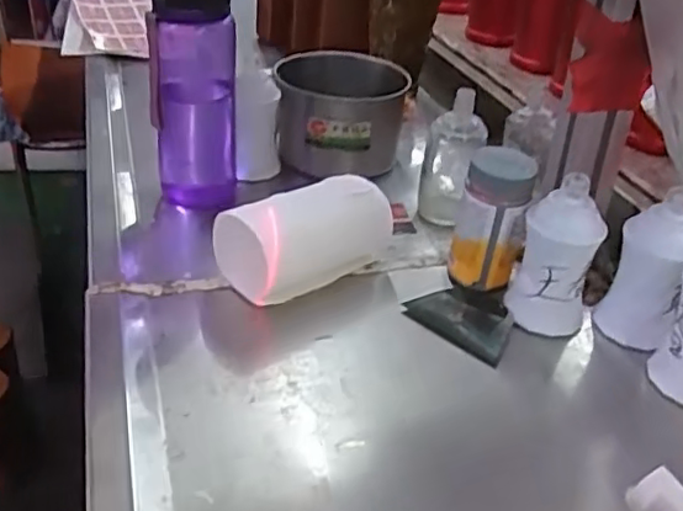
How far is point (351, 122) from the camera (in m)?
0.699
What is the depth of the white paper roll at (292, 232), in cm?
57.4
